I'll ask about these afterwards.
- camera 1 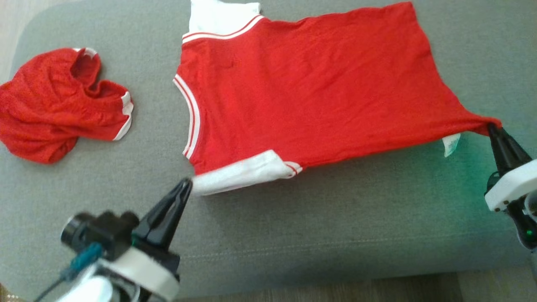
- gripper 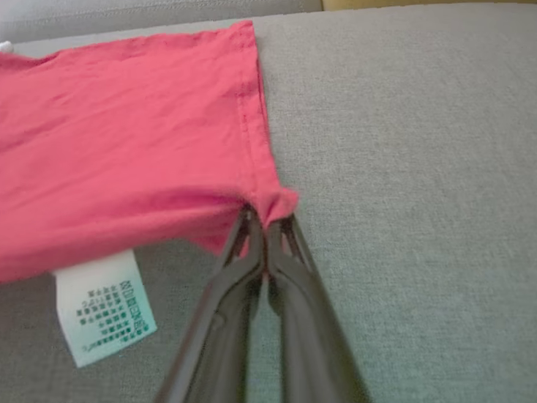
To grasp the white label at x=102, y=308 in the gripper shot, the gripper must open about 4.1 centimeters.
